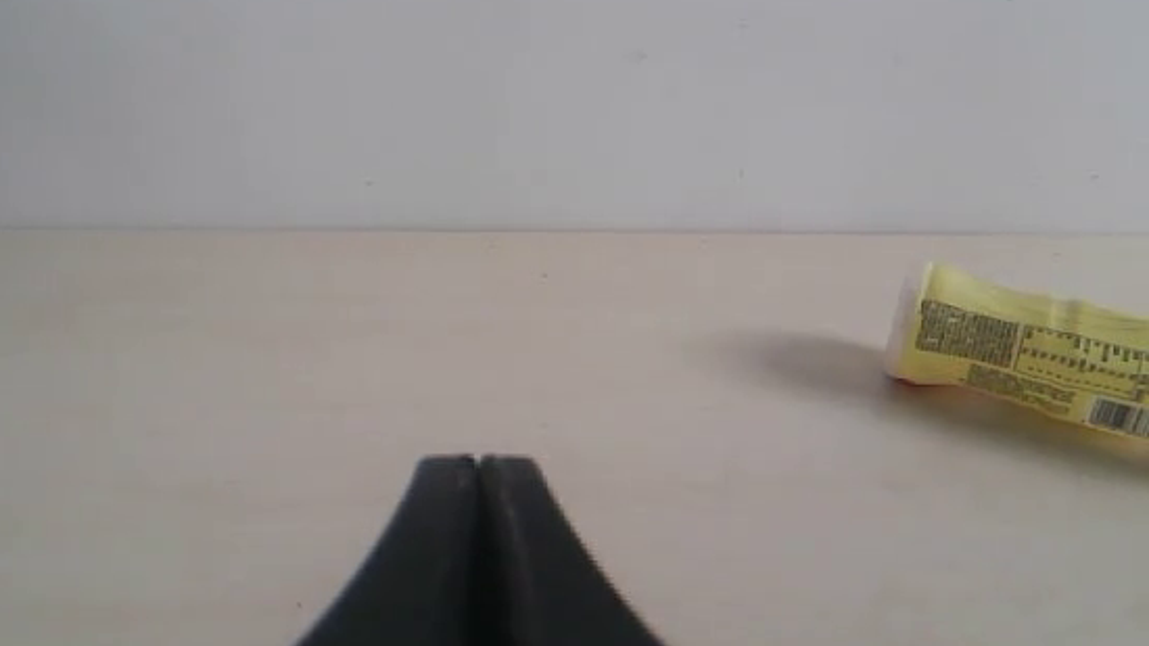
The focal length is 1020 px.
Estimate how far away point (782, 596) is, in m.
0.404
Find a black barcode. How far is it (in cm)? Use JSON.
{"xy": [1114, 417], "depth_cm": 49.6}
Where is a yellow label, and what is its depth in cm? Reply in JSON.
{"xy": [1068, 360], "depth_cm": 50.4}
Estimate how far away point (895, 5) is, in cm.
65.8
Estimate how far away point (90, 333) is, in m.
0.584
